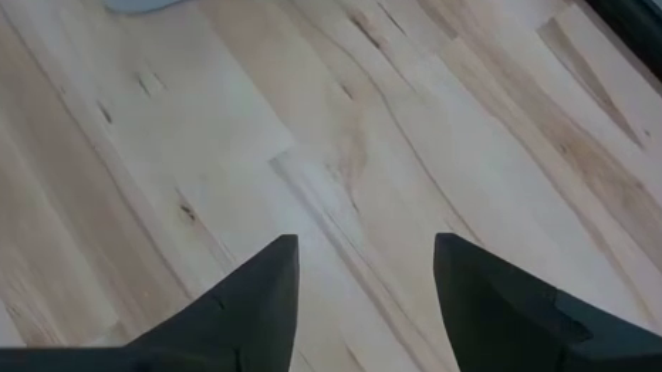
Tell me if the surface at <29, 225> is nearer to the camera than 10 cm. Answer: no
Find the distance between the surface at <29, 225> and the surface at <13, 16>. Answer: about 13.1 cm
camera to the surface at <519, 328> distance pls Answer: about 7.0 cm
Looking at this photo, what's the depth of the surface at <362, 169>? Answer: about 27.2 cm
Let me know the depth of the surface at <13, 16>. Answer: about 27.3 cm
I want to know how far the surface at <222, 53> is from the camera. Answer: about 28.1 cm
